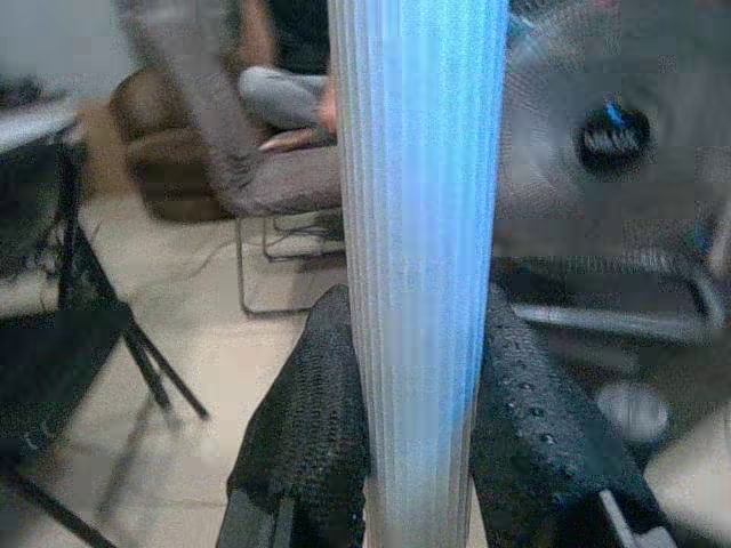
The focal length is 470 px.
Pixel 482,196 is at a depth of 0.062 m.
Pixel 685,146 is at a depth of 0.662 m.
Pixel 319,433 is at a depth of 0.061 m.
